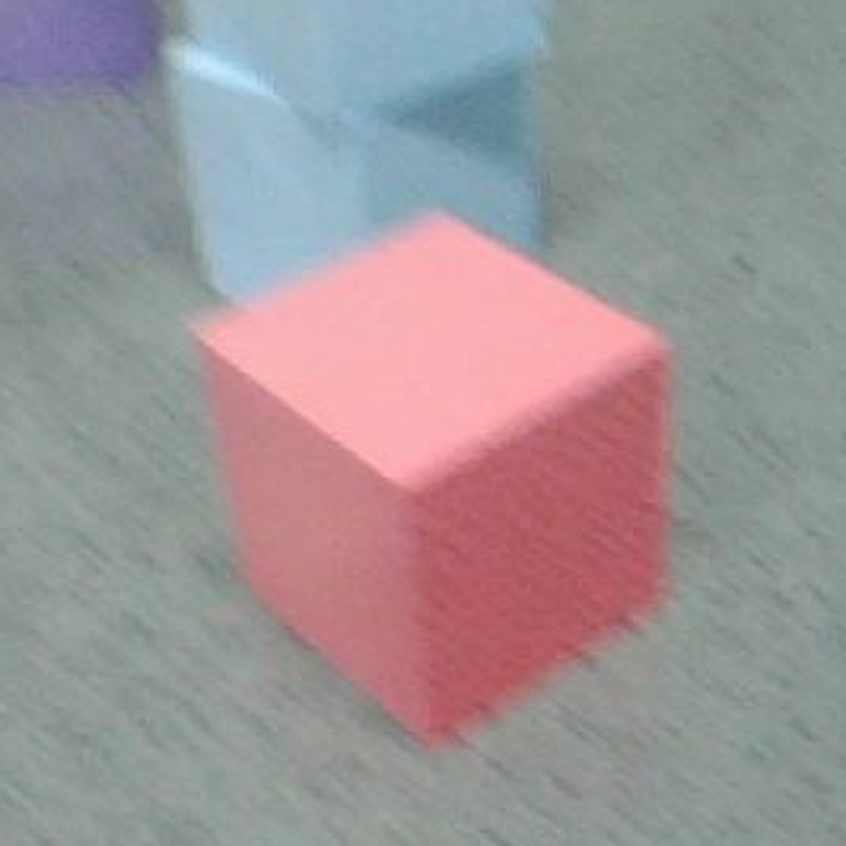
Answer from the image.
camera to the red cube seen at (443, 421) distance pls
Answer in cm. Tell me briefly.
Answer:
Maybe 25.5 cm.
Looking at the picture, what's the actual width of the red cube seen at (443, 421), in cm? Tell me briefly.
Answer:
About 9.1 cm.
What's the z-distance of the purple cube seen at (27, 30) from the camera, in cm? Tell me briefly.
Answer:
Depth: 49.0 cm.
